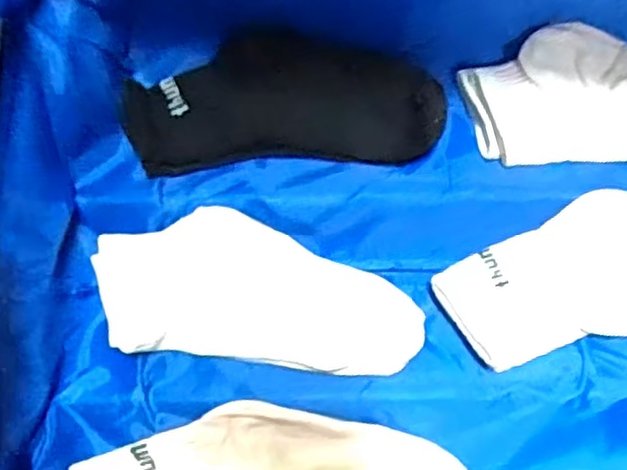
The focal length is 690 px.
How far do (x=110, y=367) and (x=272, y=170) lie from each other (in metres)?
0.176

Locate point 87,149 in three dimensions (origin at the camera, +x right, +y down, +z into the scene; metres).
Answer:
(-0.160, -0.061, 0.507)

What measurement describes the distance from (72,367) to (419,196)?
0.260 m

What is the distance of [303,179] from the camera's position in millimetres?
502

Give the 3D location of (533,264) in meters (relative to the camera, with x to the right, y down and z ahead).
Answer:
(0.152, 0.021, 0.469)

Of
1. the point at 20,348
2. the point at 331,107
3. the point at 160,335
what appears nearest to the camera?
the point at 20,348

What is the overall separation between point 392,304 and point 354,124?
142mm

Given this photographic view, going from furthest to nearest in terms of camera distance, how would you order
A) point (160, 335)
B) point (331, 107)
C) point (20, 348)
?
point (331, 107)
point (160, 335)
point (20, 348)

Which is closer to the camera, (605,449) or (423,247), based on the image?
(605,449)

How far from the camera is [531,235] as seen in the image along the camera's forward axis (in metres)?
0.473

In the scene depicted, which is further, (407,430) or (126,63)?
(126,63)

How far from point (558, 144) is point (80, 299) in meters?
0.353

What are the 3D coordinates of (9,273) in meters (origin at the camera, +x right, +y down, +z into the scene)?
(-0.179, 0.023, 0.420)

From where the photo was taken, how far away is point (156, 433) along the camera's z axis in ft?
1.482

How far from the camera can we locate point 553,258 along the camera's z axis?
1.541 ft

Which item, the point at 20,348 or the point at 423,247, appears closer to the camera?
the point at 20,348

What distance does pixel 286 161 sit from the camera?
517 mm

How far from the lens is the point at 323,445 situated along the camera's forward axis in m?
0.440

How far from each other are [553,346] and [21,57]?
1.278 feet

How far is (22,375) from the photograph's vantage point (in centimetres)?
42.2

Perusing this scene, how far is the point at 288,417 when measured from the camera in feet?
1.438

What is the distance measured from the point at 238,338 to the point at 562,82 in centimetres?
29.9

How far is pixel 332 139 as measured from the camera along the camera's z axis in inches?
20.49
